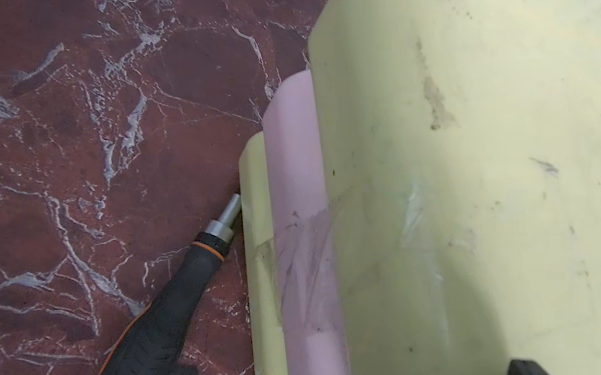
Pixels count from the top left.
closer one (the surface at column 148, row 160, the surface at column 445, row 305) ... The surface at column 445, row 305
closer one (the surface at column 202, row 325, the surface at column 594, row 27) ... The surface at column 594, row 27
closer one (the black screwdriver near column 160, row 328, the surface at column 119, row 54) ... The black screwdriver near column 160, row 328
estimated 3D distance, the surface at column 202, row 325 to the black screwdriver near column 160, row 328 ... 3.8 centimeters
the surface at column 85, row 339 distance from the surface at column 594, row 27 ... 31.4 centimeters
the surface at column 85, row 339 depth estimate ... 27.6 centimeters
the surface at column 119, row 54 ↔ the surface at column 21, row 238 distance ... 13.7 centimeters
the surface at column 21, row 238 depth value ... 27.9 centimeters
